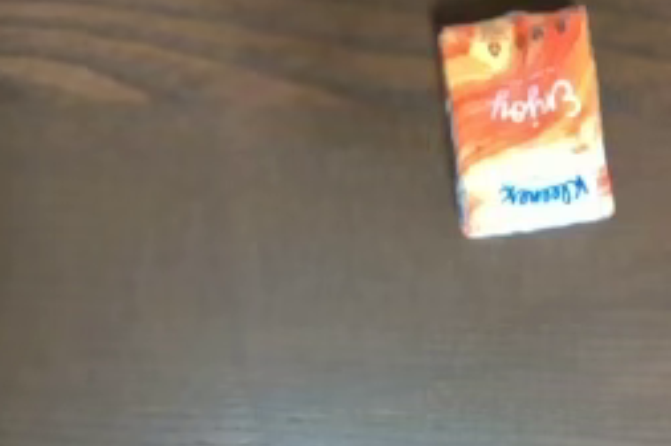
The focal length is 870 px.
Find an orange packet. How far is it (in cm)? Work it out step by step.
Position in the image: (518, 57)
Opposite edges: (511, 14), (539, 230)
Apparent span = sqrt((539 - 511)**2 + (230 - 14)**2) = 218 px
Physical span ~ 7.5 cm
Distance = focal length * physical span / apparent span = 870 * 7.5 / 218 = 29.9 cm
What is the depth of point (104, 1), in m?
0.32
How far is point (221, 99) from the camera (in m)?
0.32
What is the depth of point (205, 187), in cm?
32.0
